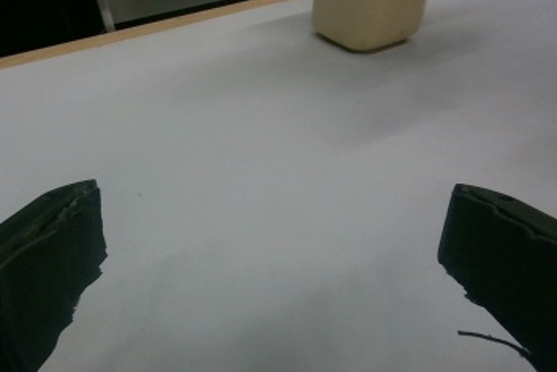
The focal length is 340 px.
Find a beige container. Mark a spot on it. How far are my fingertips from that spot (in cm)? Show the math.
Where the fingertips would meet: at (268, 205), depth ≈ 11.4 cm
Beige container: at (369, 19), depth ≈ 29.0 cm
Ahead = object depth - fingertip depth = 29.0 - 11.4 = 17.6 cm
Right of the fingertips ≈ 10.1 cm
Down from the fingertips ≈ -14.5 cm
Distance = √(ahead² + right² + down²) = √(17.6² + 10.1² + (-14.5)²) = 24.9 cm
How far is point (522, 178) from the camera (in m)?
0.189
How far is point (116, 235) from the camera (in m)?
0.178
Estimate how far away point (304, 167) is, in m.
0.207
